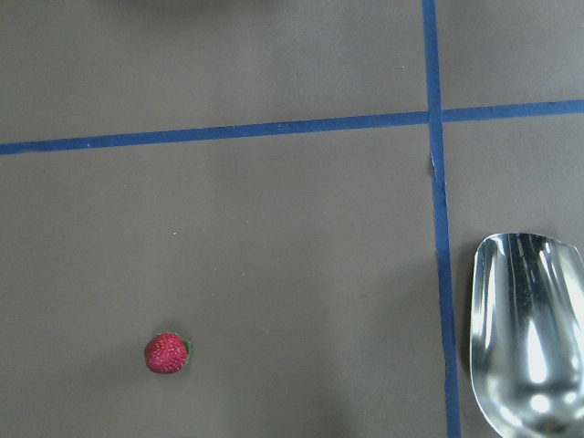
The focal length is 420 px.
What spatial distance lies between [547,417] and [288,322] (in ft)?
0.646

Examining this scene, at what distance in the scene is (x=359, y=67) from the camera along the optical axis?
13.32 inches

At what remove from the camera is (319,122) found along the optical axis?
0.340 m

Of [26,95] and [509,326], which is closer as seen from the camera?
[509,326]

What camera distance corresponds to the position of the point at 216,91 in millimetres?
350

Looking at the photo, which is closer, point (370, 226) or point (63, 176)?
point (370, 226)

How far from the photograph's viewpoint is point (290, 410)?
33.4 centimetres

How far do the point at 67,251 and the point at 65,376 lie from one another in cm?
10.5

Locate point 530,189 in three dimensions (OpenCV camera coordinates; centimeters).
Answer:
(18.1, -2.2, 32.1)

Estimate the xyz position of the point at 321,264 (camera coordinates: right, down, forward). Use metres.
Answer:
(0.023, 0.037, 0.336)

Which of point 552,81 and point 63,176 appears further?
point 63,176

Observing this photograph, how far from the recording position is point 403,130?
33.3 centimetres

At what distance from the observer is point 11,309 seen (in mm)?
362

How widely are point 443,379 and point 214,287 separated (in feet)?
0.628

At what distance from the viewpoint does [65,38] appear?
36.7 centimetres

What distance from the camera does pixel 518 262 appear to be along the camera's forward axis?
31.0cm

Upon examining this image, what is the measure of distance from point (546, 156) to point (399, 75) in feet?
0.420

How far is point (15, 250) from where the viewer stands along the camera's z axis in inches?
14.32

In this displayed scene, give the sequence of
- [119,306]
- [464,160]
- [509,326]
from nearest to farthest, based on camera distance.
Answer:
[509,326] → [464,160] → [119,306]

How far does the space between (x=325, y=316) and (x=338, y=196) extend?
9.5 cm

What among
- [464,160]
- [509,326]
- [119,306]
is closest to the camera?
[509,326]

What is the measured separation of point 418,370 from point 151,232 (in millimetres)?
241

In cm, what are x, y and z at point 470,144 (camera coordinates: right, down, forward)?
(13.7, -5.7, 32.7)
